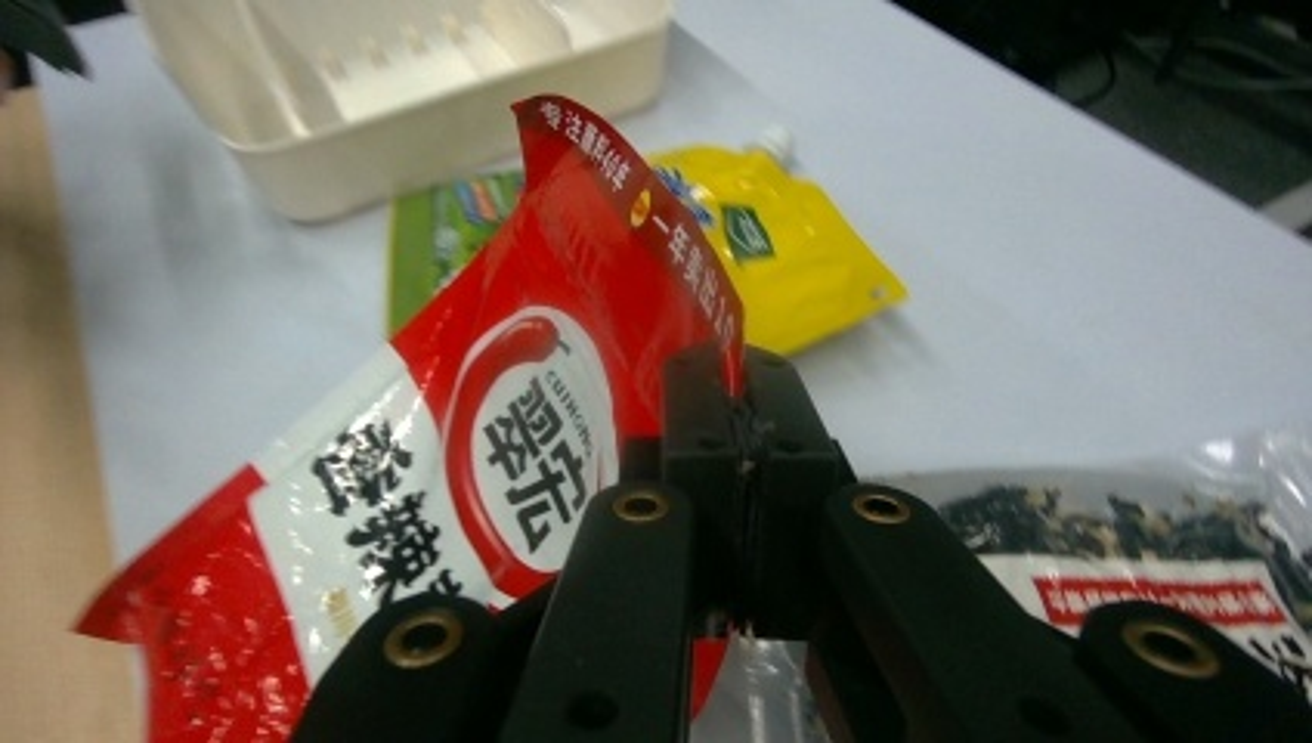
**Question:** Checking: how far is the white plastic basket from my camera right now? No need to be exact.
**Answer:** 0.38 m

